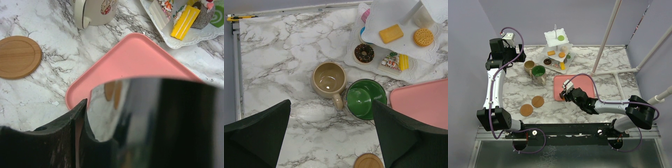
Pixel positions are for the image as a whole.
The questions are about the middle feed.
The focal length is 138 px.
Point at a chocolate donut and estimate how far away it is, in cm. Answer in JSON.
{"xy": [364, 53], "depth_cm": 44.8}
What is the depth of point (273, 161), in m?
0.110
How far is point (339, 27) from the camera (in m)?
0.486
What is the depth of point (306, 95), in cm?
42.7
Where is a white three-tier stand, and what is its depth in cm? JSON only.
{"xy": [381, 16], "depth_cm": 34.7}
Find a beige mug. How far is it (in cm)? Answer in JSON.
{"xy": [328, 78], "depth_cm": 42.5}
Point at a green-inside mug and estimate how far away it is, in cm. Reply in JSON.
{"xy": [365, 98], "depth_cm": 42.3}
